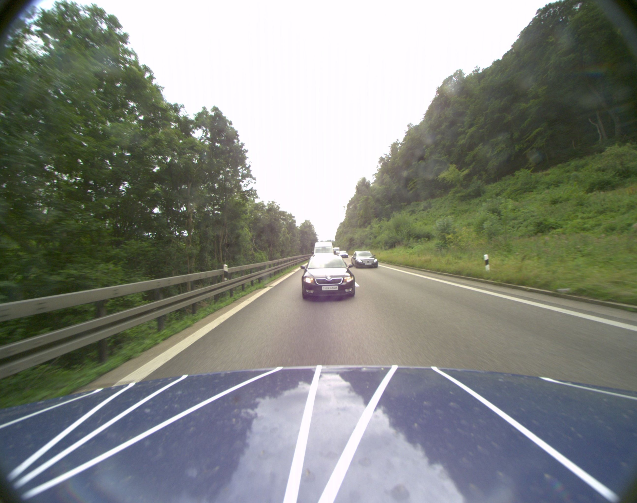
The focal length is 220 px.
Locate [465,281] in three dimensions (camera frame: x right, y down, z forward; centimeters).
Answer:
(672, 129, 1031)

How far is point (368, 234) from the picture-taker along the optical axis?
207ft

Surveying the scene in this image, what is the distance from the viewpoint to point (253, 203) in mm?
37412

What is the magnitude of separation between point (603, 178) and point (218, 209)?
4706cm

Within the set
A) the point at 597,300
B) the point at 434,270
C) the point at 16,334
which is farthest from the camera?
the point at 434,270

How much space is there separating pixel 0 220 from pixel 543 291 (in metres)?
14.0

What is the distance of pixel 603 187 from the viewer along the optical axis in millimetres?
29190

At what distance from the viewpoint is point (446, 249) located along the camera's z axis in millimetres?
18089

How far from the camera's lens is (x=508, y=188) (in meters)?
49.6

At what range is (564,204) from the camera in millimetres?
25414

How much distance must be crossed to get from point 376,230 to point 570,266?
52.1m

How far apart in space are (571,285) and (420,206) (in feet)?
234

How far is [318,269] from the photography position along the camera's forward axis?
903 cm

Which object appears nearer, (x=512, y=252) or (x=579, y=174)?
(x=512, y=252)

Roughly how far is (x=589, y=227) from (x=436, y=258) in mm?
14697

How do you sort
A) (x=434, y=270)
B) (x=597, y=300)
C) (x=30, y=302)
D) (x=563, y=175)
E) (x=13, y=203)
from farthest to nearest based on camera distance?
(x=563, y=175) > (x=434, y=270) > (x=30, y=302) > (x=597, y=300) > (x=13, y=203)

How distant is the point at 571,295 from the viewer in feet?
19.9

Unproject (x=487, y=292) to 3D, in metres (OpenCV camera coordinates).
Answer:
(6.02, 1.36, 8.01)

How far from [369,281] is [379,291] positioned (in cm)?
301

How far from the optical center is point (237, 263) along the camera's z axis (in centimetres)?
2116

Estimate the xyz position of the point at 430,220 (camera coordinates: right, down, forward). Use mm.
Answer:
(28270, -8598, 56855)

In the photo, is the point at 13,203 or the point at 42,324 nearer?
the point at 42,324

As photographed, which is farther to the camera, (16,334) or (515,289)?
(515,289)
